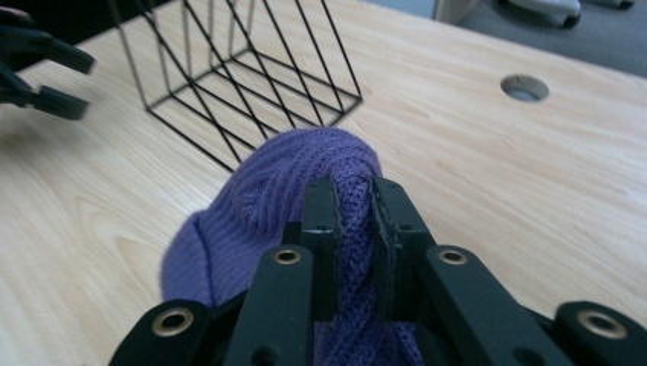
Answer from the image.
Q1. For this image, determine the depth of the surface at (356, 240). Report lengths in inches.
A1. Approximately 3.8 in

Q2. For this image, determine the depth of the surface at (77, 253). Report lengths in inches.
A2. Approximately 10.5 in

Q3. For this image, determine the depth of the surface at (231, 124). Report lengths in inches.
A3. Approximately 14.0 in

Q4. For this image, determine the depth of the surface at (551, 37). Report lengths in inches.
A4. Approximately 57.4 in

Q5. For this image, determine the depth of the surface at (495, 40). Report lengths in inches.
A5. Approximately 16.8 in

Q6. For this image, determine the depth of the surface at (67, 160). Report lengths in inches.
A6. Approximately 13.2 in

